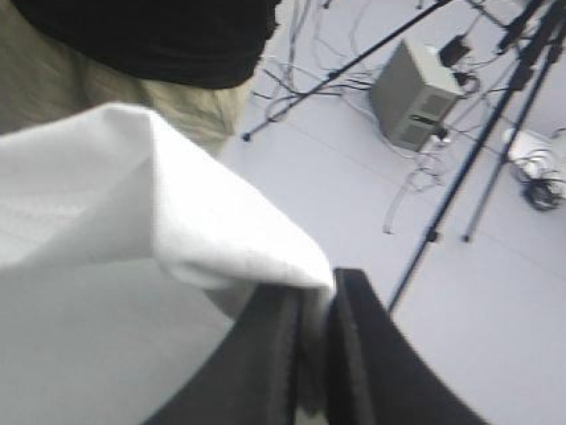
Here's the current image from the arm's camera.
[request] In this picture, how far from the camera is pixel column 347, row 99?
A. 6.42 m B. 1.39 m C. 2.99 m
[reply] C
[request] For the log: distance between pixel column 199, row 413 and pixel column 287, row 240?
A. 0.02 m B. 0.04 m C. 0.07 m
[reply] B
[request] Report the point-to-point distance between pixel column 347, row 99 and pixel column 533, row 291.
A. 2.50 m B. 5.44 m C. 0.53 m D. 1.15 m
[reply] D
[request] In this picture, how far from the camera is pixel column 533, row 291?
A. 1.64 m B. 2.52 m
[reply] B
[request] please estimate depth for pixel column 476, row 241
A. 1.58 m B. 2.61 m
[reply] B
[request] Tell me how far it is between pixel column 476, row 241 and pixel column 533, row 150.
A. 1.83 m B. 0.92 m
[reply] B
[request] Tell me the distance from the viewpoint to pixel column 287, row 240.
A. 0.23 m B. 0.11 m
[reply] B
